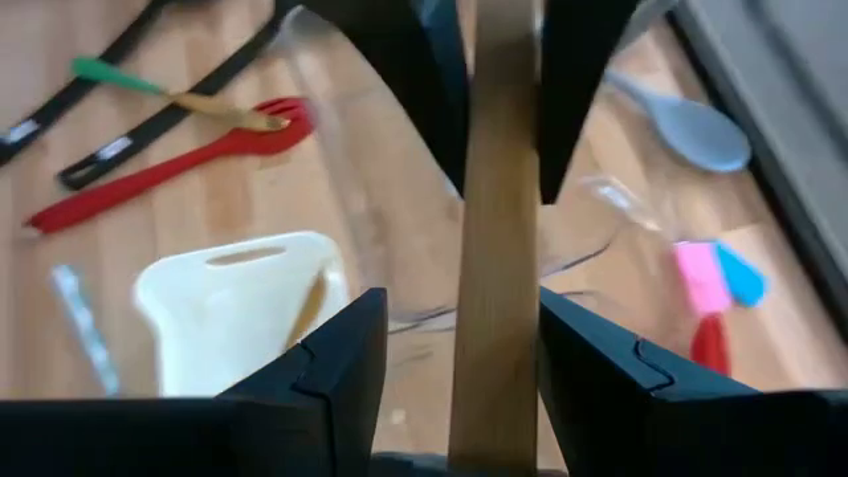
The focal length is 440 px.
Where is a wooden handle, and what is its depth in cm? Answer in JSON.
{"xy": [493, 412], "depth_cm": 8.1}
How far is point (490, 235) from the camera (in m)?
0.092
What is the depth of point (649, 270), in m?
0.371
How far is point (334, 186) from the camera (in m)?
0.393
